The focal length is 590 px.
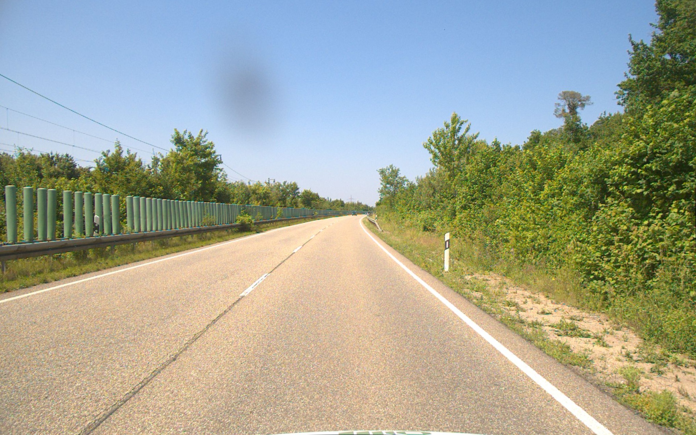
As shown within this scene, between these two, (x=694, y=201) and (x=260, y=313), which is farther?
(x=694, y=201)

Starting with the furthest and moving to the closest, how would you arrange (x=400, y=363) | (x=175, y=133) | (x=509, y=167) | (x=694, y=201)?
(x=175, y=133)
(x=509, y=167)
(x=694, y=201)
(x=400, y=363)

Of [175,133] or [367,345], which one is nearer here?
[367,345]

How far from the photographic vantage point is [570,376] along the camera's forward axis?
223 inches

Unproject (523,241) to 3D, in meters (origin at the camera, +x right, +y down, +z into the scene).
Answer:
(5.20, 0.80, 17.87)

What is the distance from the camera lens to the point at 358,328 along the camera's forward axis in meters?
7.88

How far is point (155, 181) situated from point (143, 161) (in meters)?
1.31

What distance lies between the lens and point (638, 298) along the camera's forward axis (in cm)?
983

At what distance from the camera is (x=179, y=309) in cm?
891

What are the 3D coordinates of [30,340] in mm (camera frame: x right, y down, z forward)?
(-3669, 1373, 6655)

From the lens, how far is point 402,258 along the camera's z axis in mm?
20028

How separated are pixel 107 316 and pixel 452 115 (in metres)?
25.8

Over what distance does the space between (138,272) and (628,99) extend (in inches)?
1238

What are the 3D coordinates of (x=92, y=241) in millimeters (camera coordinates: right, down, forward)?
(-7260, 726, 16265)

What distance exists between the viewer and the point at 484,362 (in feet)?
20.4

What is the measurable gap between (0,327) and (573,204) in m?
12.1

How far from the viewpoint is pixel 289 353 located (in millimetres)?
6373

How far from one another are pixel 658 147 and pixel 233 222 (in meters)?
31.2

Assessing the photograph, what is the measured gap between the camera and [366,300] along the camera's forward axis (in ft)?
34.1

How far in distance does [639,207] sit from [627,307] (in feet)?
8.60

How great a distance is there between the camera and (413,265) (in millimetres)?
17781

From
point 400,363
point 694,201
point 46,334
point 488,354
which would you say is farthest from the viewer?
point 694,201

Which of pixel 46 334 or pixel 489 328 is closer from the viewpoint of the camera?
pixel 46 334
